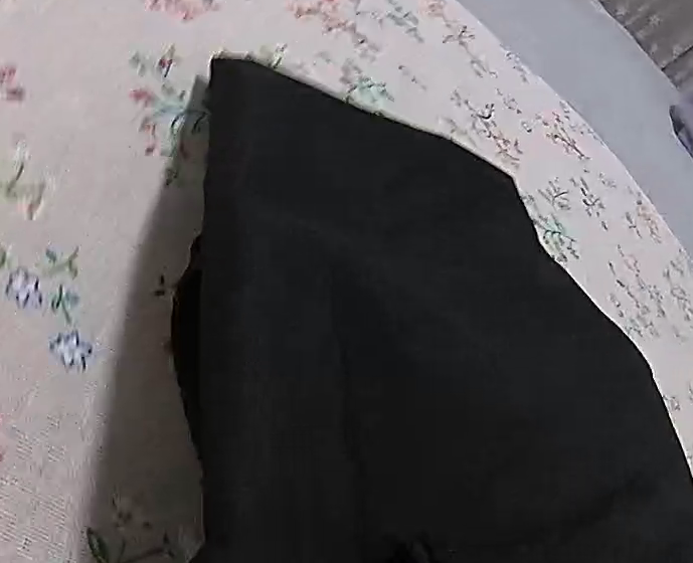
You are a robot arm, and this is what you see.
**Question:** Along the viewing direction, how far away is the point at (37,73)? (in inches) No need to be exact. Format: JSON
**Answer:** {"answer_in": 7}

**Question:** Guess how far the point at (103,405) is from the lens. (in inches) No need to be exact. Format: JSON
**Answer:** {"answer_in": 6}

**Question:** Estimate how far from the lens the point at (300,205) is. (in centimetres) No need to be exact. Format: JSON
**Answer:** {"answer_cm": 20}

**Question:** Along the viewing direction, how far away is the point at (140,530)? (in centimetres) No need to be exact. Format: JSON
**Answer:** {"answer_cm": 14}

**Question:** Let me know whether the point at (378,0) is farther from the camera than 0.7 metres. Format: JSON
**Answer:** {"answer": false}

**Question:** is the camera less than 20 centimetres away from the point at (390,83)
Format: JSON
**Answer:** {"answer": false}

